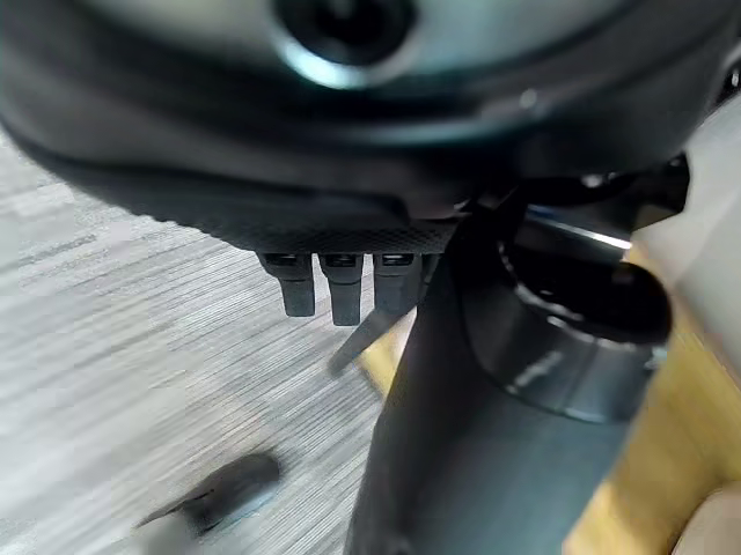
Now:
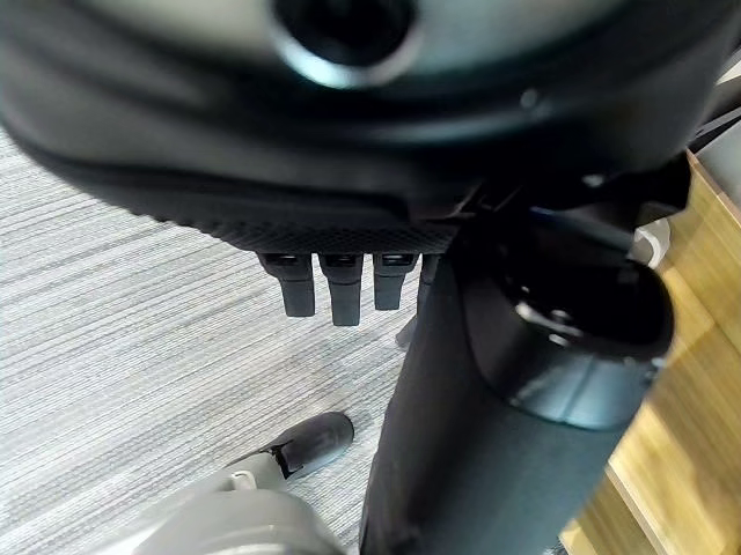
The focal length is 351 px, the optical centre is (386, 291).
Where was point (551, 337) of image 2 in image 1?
on the gripper
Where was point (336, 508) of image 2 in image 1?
[265, 550]
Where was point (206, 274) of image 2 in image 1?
[108, 305]
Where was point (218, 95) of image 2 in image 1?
on the gripper
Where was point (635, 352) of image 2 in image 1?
on the gripper
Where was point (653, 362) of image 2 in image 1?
on the gripper
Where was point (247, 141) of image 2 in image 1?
on the gripper
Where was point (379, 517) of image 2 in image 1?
on the gripper
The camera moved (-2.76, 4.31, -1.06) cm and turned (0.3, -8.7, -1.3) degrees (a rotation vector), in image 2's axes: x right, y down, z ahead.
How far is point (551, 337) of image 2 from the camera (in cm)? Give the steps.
Same point in image 1: it moves with the camera, so can't triangulate
Depth ≈ 4.9 cm
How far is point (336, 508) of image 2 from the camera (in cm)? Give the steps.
Same point in image 1: (265, 550)
Lens distortion: small
Corrected for the turn = (265, 550) rotated by (-0.3, 8.7, 1.3) degrees = (316, 540)
Shift in y = 540 - 508 = 32 px
Pixels from centre = 540 - 291 = 249 px
Depth = (focal length * move down - pixels from centre * move ahead) / shift = (351 * 4.31 - 249 * (-1.06)) / 32 = (1512.81 - (-263.94)) / 32 = 1776.75 / 32 = 55.5 cm
